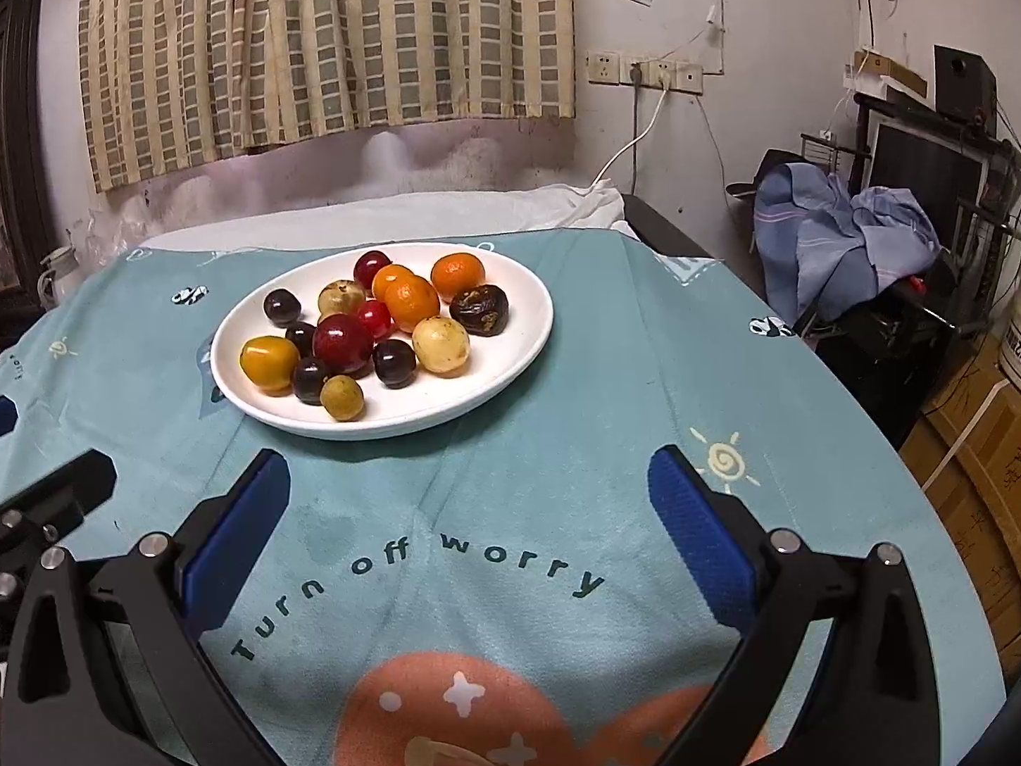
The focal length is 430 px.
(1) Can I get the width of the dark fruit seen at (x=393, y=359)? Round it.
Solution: 0.03 m
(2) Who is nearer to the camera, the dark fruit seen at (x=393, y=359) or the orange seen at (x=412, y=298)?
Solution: the dark fruit
